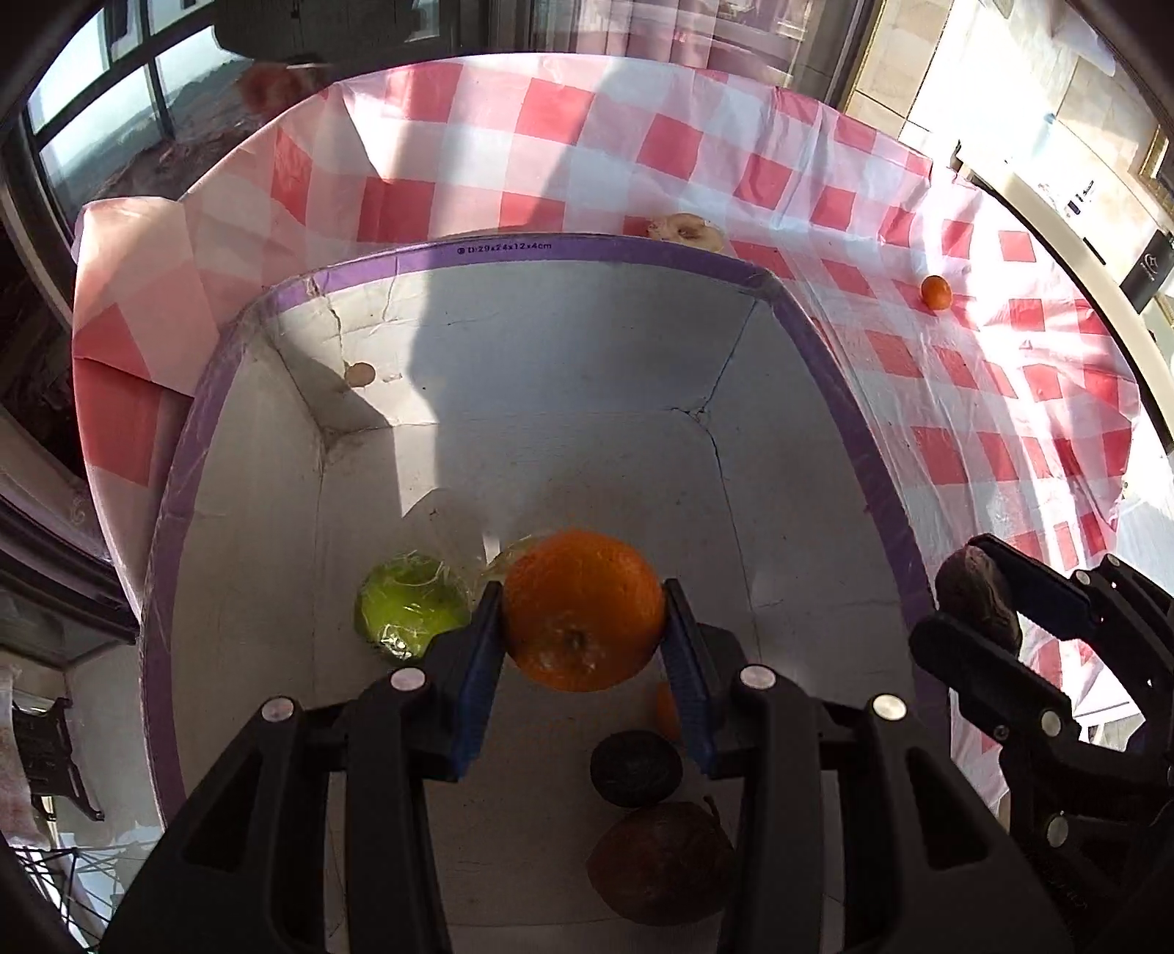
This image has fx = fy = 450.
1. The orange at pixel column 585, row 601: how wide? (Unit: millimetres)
The orange at pixel column 585, row 601: about 38 mm.
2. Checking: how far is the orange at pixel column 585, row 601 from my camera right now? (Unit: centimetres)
Its depth is about 10 cm.
